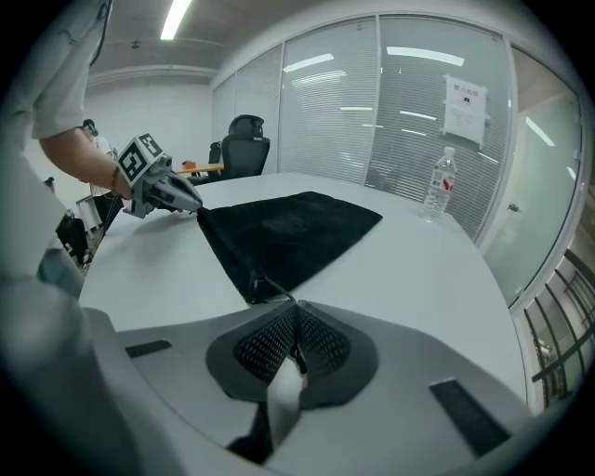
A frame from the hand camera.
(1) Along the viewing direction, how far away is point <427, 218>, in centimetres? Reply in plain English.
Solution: The range from the camera to point <427, 218> is 34.6 cm.
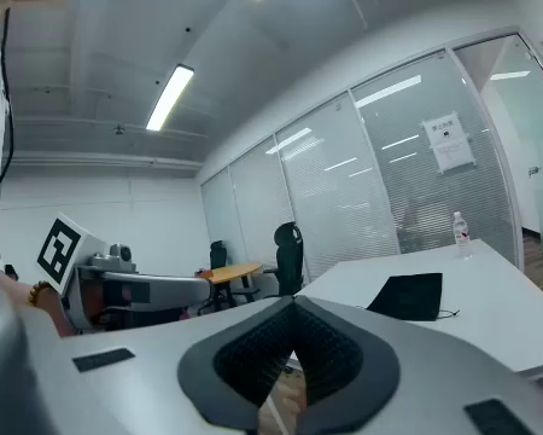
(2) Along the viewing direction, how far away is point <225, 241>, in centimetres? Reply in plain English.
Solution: The range from the camera to point <225, 241> is 330.8 cm.
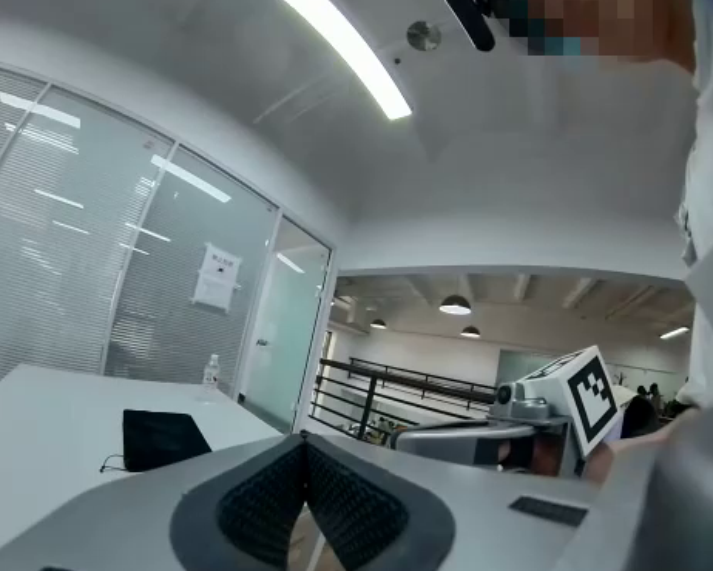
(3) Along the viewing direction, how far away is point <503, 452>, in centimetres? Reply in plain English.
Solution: The range from the camera to point <503, 452> is 13.1 cm.
